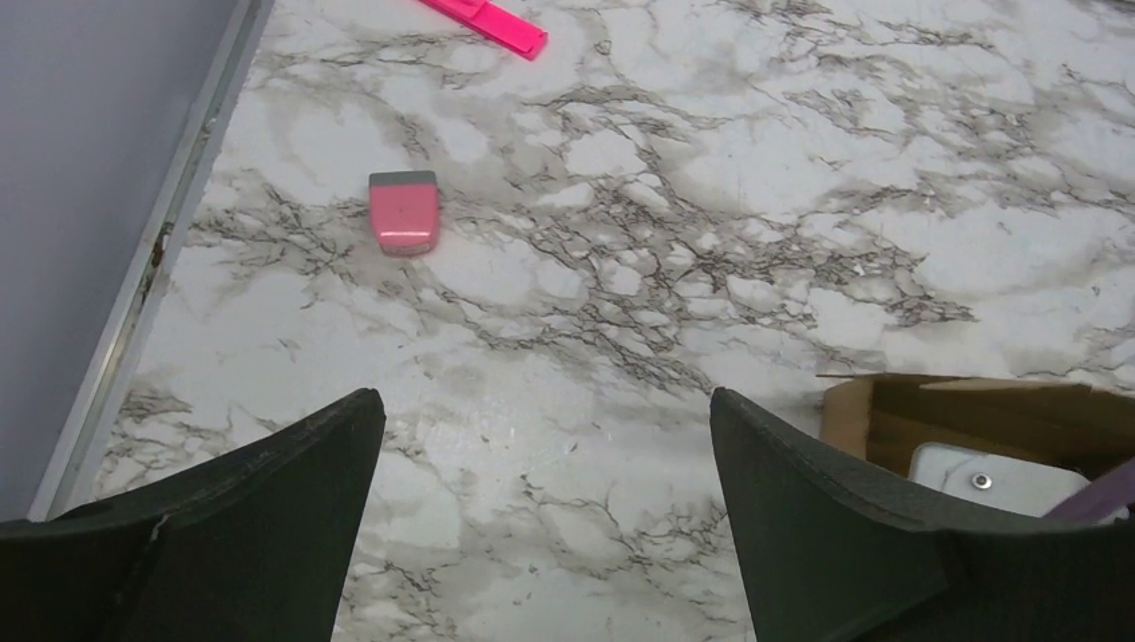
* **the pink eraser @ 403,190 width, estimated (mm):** 43
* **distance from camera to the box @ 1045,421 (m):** 0.336
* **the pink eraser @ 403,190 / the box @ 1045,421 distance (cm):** 41.6
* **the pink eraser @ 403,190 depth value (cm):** 37.7
